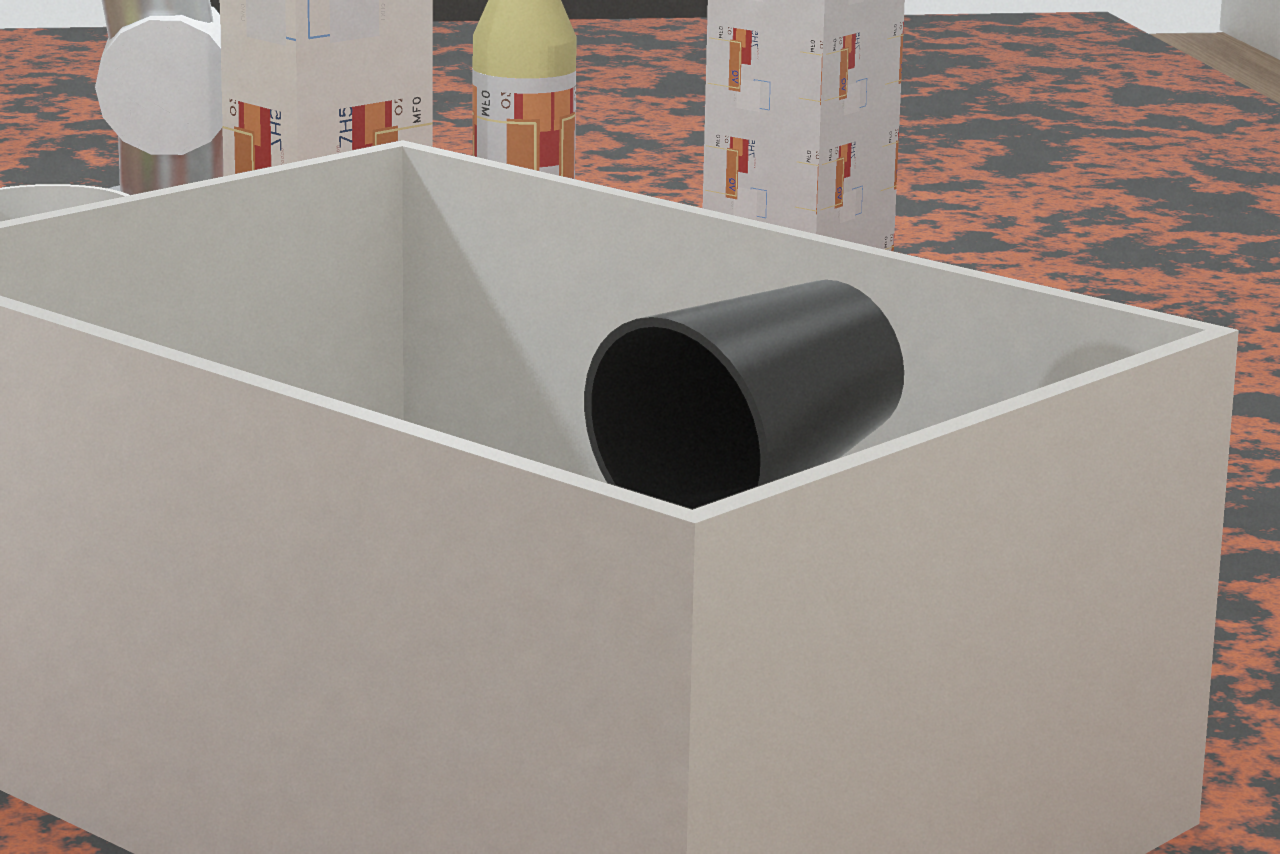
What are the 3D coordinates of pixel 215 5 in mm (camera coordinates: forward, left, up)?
(2824, 386, 383)

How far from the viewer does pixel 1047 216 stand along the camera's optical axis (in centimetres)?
184.2

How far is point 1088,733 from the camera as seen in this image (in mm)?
964

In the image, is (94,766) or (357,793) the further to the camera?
(94,766)

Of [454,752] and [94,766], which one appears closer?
[454,752]

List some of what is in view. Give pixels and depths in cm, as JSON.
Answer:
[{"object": "cup", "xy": [699, 417], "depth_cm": 98.2}]

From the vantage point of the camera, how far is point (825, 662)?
33.48 inches

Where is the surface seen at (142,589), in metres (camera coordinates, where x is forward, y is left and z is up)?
(0.960, 0.154, -0.050)

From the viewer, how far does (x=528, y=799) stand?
0.860 m

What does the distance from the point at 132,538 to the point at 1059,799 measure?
297 mm

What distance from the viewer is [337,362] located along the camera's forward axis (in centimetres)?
121.0

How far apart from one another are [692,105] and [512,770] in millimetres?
1311

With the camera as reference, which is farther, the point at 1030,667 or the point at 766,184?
the point at 766,184

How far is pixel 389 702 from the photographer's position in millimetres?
891

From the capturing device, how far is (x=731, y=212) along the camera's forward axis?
156.6 cm

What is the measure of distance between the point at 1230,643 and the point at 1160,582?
222 millimetres

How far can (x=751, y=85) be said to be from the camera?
1.541 m

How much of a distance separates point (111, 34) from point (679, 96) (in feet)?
1.945
